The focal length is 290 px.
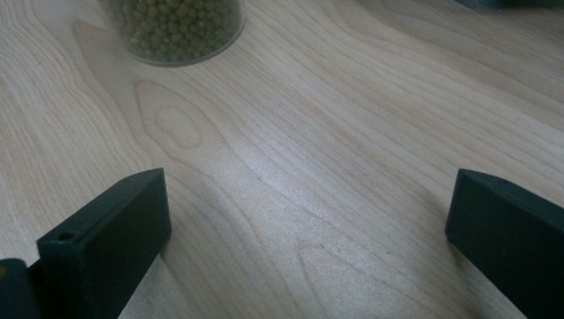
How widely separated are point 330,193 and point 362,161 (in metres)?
0.016

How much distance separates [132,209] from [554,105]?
0.468 feet

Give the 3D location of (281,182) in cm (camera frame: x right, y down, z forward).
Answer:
(0.0, 0.7, 9.3)

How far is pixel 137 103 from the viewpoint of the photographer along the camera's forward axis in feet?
0.356

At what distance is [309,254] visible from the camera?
0.083 metres

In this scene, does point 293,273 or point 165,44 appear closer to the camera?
point 293,273

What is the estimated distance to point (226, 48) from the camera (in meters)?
0.120

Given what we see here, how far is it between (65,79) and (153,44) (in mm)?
40

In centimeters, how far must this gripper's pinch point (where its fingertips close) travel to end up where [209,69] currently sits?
5.7

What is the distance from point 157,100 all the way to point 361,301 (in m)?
0.096

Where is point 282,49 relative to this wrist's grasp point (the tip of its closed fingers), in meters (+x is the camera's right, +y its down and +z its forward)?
(-0.008, -0.052, 0.007)

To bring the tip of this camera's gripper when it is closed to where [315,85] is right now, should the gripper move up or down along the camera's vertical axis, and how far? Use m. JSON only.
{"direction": "up", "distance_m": 0.035}

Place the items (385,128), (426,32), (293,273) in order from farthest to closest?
1. (426,32)
2. (385,128)
3. (293,273)

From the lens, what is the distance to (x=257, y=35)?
124 mm

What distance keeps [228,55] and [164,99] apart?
32mm

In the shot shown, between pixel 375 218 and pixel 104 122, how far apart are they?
0.327 feet

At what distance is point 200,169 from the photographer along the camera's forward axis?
96mm

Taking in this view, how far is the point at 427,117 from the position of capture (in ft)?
0.341

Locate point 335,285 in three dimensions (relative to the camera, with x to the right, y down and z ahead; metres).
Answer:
(0.015, 0.035, 0.080)

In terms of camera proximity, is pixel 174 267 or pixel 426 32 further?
pixel 426 32

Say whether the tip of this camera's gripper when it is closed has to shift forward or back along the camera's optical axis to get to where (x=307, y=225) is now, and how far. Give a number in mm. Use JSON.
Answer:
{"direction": "back", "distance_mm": 25}

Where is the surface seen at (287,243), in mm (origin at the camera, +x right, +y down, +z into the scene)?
(2, 25, 85)

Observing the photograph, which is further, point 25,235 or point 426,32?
point 426,32

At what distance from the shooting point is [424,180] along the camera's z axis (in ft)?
0.306

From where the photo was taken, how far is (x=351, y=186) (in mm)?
93

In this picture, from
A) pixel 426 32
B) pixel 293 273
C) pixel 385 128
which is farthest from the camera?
pixel 426 32

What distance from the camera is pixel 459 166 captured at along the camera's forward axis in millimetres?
95
